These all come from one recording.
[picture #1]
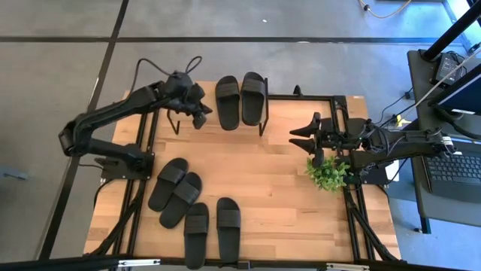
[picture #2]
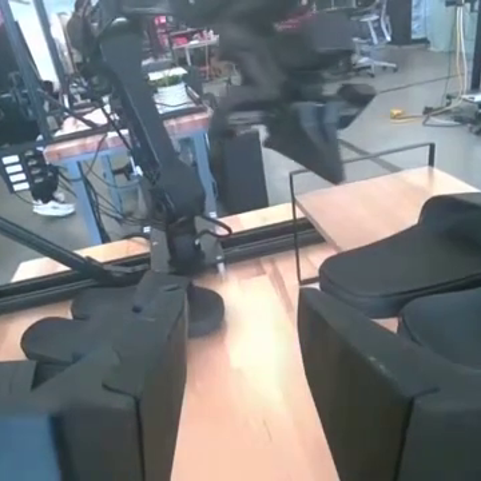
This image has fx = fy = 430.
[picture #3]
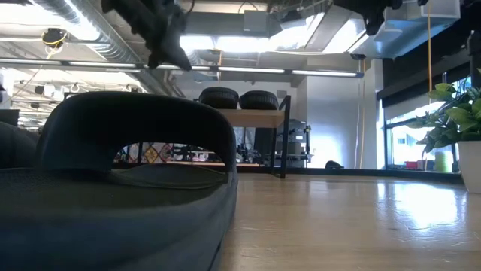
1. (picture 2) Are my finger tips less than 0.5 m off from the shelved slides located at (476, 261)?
yep
